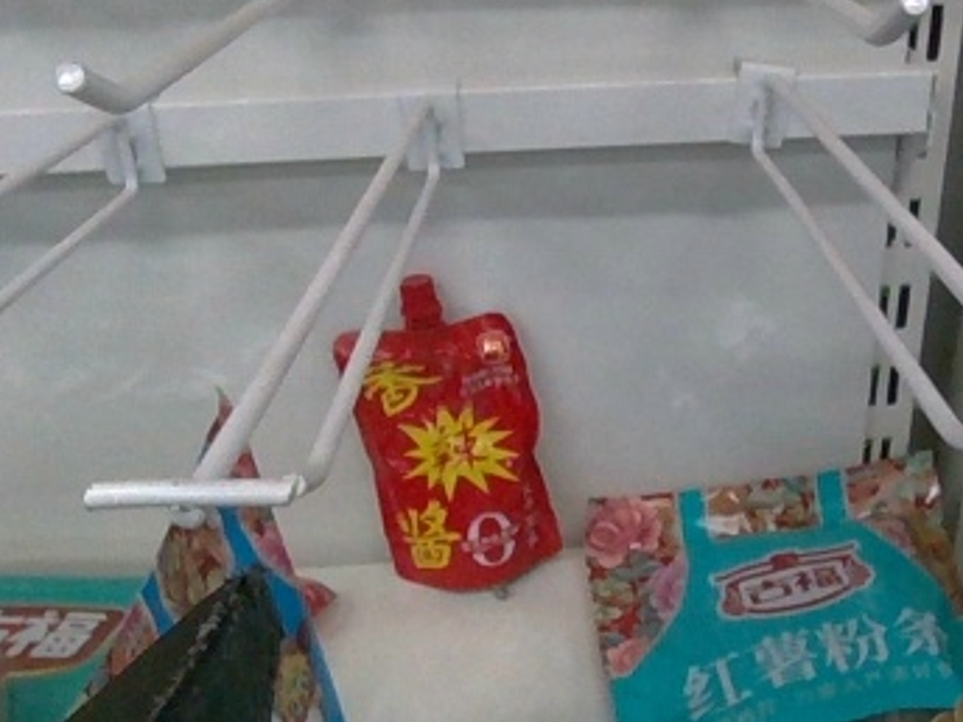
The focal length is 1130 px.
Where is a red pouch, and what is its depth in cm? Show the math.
Location: (449, 409)
Opposite edges: (367, 454), (535, 410)
Span in pixels = sqrt((535 - 367)^2 + (454 - 410)^2) = 174 px
Real span: about 9.1 cm
Depth = focal length * real span / span in pixels = 1130 * 9.1 / 174 = 59.1 cm
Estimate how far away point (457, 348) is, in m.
0.570
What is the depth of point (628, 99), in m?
0.490
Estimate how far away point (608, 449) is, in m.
0.624
